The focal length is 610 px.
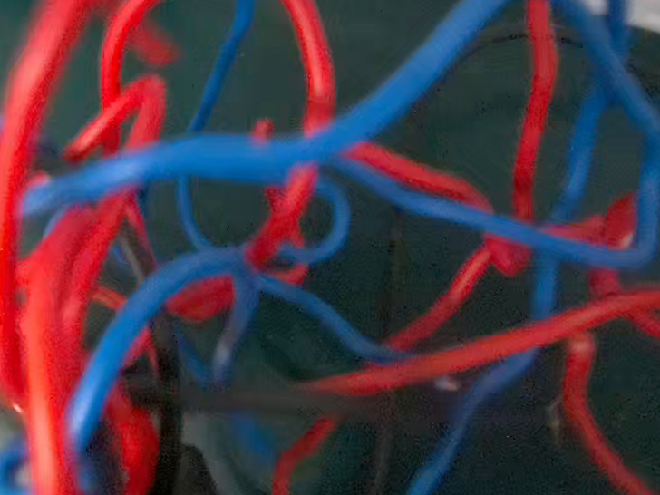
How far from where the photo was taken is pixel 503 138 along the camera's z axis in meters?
0.163

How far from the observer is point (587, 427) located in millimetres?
153

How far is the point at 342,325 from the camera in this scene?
155 millimetres

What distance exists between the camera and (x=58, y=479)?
0.068 metres

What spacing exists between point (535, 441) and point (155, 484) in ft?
0.304

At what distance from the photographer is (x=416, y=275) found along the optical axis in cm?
16.0

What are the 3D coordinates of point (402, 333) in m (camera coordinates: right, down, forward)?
(0.014, 0.017, 0.158)

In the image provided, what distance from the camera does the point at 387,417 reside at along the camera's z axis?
154mm

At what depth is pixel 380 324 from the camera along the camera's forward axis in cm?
15.7

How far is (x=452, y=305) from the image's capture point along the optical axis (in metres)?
0.156

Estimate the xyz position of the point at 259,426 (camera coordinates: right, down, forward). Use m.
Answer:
(-0.018, 0.039, 0.156)

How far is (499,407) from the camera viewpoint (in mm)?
155

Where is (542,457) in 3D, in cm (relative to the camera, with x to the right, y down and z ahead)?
(4.0, 3.9, 15.3)
